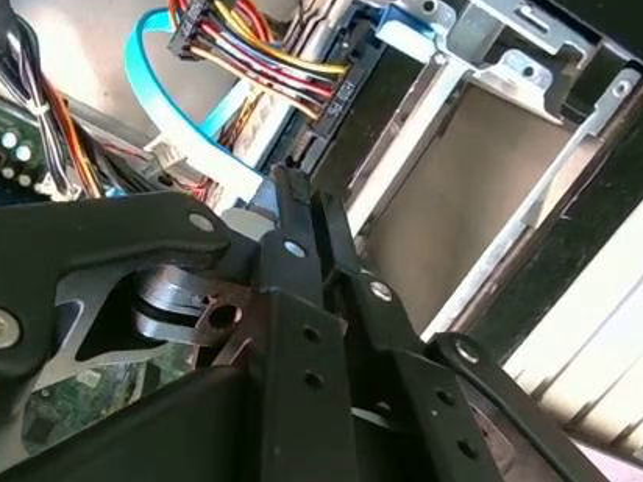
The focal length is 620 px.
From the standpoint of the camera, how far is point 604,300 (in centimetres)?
41.2

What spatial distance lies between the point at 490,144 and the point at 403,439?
205mm

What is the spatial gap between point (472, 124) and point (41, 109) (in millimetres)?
197

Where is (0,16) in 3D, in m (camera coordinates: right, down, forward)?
(-0.113, -0.079, 0.207)

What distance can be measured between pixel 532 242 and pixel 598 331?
262 mm

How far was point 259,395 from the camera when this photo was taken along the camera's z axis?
0.256ft

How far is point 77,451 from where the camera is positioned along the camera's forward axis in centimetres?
6.4

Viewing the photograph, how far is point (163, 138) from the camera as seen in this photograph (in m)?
0.277

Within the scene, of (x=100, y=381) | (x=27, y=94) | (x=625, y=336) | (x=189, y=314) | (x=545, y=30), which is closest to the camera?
(x=189, y=314)

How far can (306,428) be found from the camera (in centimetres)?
7.5

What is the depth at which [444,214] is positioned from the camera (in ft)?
0.947

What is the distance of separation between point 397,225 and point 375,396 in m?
0.236

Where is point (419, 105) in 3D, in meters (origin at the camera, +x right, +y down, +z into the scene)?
(0.029, -0.041, 0.192)

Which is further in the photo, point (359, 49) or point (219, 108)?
point (219, 108)

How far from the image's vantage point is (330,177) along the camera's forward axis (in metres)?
0.198

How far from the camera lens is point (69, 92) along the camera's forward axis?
0.325 meters

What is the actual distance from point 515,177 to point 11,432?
0.686ft

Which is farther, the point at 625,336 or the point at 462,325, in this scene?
the point at 625,336

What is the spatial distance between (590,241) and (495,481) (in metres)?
0.127

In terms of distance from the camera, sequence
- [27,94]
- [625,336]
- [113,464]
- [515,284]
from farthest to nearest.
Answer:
[625,336], [27,94], [515,284], [113,464]

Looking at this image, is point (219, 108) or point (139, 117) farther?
point (139, 117)

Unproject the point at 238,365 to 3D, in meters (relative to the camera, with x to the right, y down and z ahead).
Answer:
(-0.013, 0.019, 0.092)

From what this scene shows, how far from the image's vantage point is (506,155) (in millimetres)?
257
